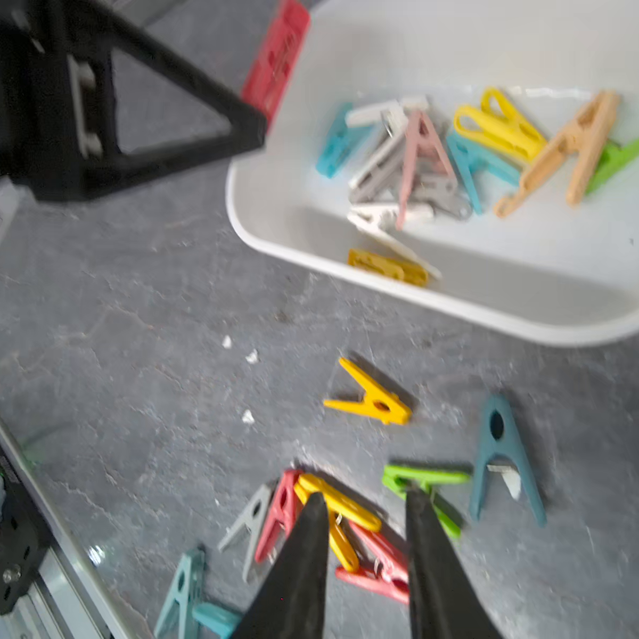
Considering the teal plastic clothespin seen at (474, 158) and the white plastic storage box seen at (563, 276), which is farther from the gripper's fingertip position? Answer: The teal plastic clothespin.
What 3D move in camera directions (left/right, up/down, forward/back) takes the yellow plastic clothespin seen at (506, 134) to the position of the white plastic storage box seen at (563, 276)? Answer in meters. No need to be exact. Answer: Right by 0.03 m / down by 0.08 m / back by 0.01 m.
